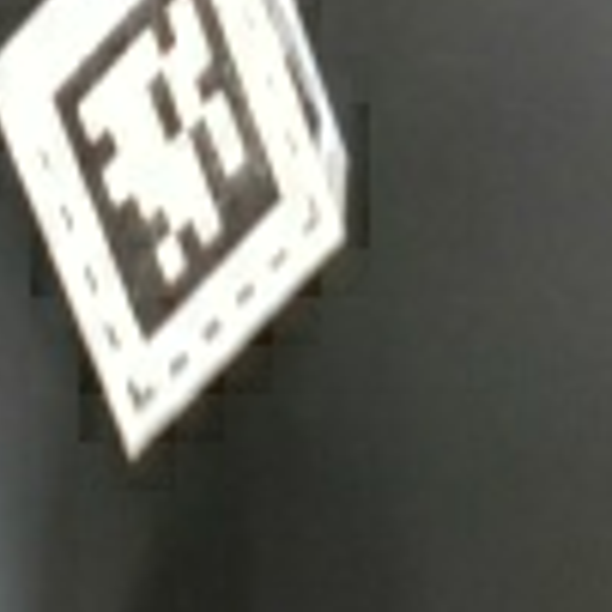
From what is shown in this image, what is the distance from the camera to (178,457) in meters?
0.150

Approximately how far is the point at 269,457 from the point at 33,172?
4.9 centimetres

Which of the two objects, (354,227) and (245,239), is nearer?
(245,239)

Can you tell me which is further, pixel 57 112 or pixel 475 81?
pixel 475 81

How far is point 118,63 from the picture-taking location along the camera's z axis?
0.114 metres

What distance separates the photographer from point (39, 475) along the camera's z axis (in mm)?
152

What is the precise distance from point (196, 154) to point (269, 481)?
0.145 feet

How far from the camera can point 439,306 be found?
5.70 inches

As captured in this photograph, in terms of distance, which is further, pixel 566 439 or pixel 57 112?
pixel 566 439

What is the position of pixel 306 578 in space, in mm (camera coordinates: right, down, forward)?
(0, 24, 151)

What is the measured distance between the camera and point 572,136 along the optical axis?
0.140 m

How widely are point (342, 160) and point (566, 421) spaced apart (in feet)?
0.136

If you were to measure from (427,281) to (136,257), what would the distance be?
0.157 feet

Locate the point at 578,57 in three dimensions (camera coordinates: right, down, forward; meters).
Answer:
(0.040, -0.020, 0.139)

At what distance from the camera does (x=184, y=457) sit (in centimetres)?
15.0

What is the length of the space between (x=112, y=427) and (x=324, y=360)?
34 mm

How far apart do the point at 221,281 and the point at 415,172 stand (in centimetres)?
3.9

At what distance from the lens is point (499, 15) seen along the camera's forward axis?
139 mm

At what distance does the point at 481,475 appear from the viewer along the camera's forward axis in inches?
5.81

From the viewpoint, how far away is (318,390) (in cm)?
14.7

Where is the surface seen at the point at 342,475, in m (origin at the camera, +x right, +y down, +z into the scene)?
(0.006, 0.015, 0.149)
